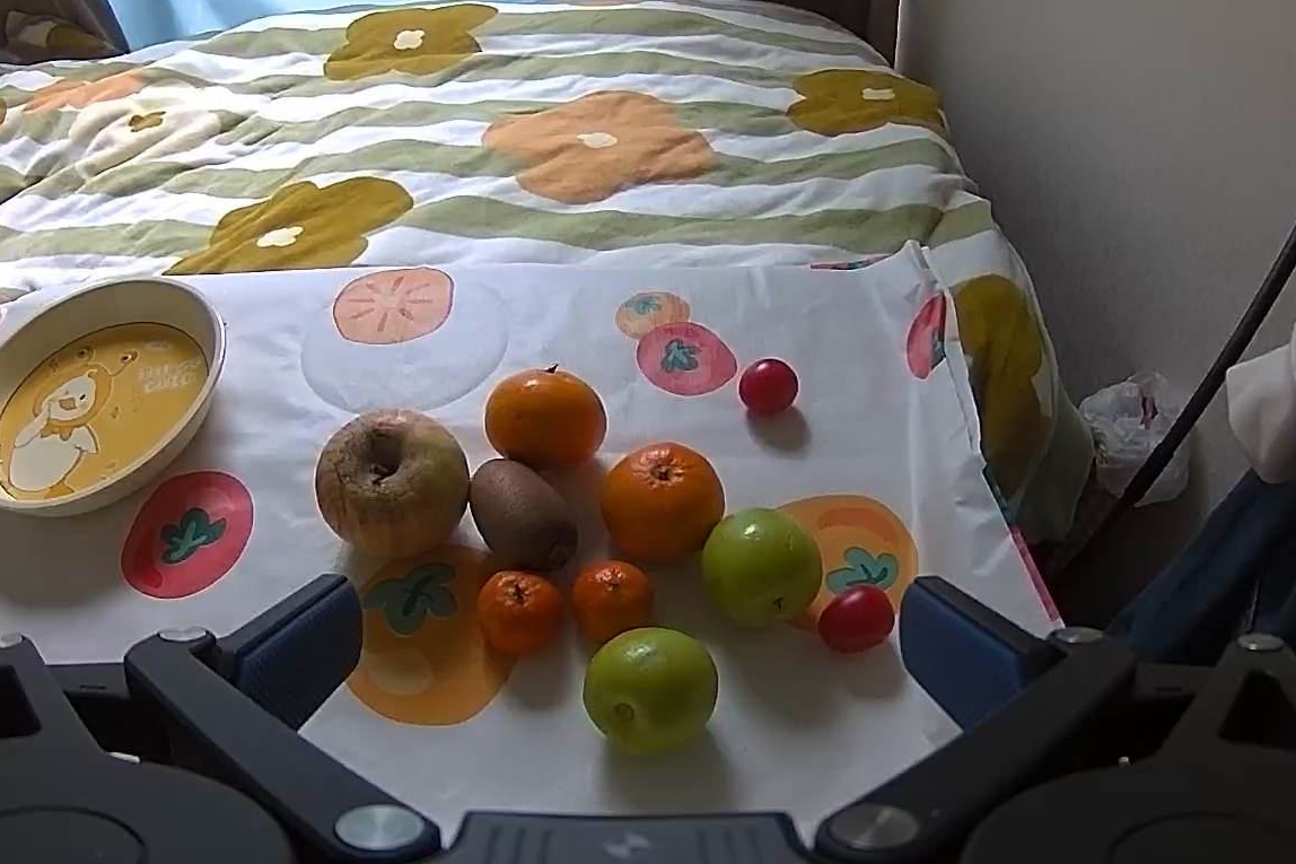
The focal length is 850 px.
[request] gripper aperture needed for the brownish apple? Use a full sentence.
[reply] The breadth of the brownish apple is about 71 mm.
[request] Let's figure out how wide the kiwi is. Use a full sentence.
[reply] The true width of the kiwi is 42 mm.
[request] Who is nearer to the camera, the brownish apple or the cream bowl? Use a full sentence.
[reply] Between the brownish apple and the cream bowl, the one more in the foreground is the brownish apple.
[request] What is the length of the kiwi at its widest or tallest, whichever is longer? Use a full sentence.
[reply] The maximum extent of the kiwi is roughly 60 mm.
[request] The fruit-print cloth is how far from the camera? Use a full sentence.
[reply] The fruit-print cloth has a depth from the camera of 333 mm.
